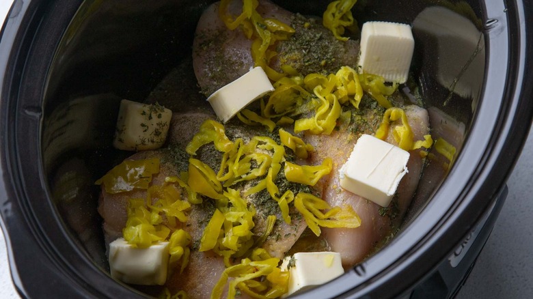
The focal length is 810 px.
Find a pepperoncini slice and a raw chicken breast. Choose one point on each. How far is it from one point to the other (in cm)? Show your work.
Pepperoncini slice: pixel (326, 218), depth ≈ 40.8 cm
Raw chicken breast: pixel (362, 206), depth ≈ 40.8 cm
Difference in the image plane ≈ 1.9 cm
Depth difference = 40.8 - 40.8 = 0.0 cm
Total distance = sqrt(difference in the image plane^2 + depth difference^2) = sqrt(1.9^2 + 0.0^2) = 1.9 cm
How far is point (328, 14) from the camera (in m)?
0.461
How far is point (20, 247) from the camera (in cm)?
34.1
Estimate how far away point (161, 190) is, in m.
0.420
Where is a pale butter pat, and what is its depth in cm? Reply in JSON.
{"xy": [374, 170], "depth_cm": 39.6}
